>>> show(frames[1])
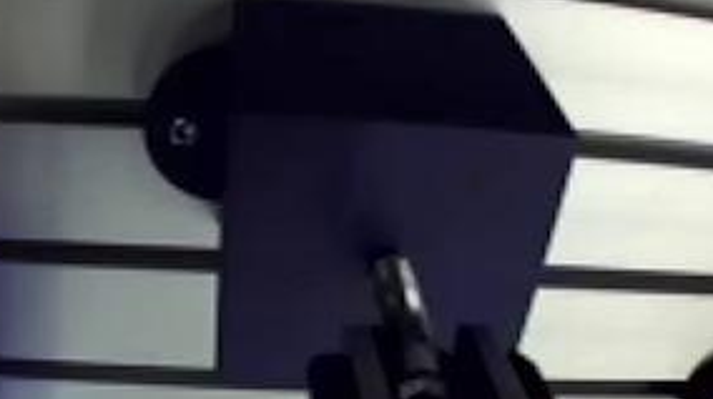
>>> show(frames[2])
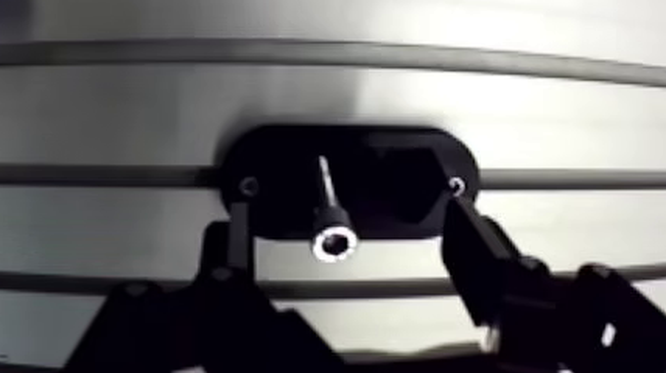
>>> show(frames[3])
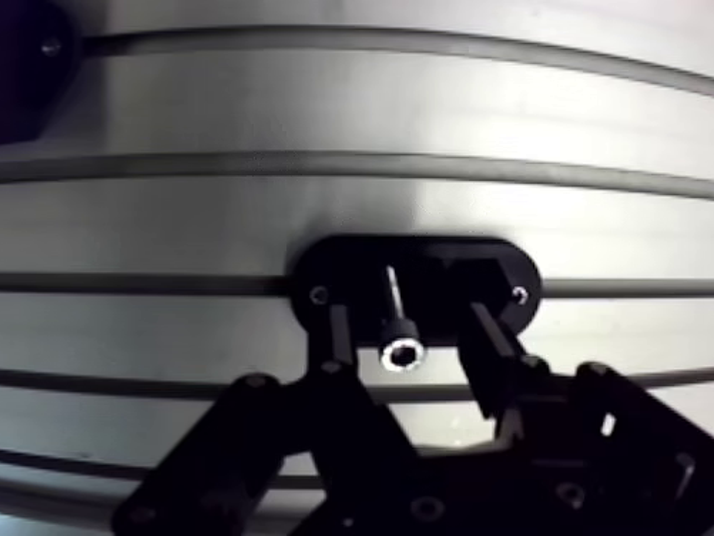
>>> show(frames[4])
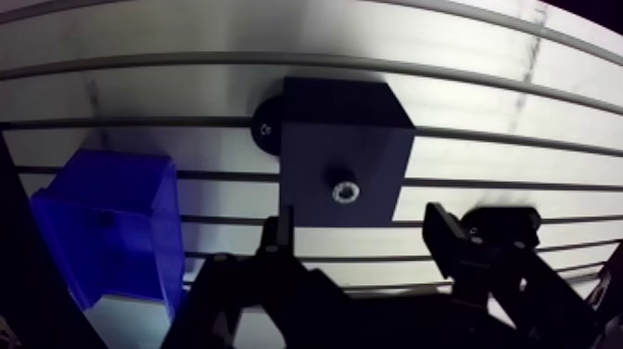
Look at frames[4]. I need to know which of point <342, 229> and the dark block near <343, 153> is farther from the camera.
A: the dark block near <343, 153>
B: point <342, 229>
B
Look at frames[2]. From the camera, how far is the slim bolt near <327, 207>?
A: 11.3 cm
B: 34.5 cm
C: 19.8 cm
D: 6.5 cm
C
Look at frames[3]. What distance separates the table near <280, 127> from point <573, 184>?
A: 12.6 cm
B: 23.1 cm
A
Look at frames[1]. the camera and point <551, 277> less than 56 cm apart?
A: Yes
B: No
A
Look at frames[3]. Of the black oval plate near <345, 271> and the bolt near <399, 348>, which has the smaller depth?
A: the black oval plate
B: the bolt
B
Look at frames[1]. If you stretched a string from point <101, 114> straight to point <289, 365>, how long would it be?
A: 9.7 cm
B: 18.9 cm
A
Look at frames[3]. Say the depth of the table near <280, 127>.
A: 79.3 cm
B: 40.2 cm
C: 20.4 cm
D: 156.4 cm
C
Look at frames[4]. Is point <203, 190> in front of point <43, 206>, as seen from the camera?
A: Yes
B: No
B
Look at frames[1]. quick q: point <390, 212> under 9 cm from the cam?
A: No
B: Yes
A
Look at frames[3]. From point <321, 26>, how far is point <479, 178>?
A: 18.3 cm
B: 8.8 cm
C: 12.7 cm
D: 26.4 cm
B
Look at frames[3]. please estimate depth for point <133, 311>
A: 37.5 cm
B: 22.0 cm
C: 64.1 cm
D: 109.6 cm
B
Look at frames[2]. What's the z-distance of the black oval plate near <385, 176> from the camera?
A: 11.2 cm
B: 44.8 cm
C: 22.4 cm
C
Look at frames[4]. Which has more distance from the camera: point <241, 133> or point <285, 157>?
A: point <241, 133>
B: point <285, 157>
A
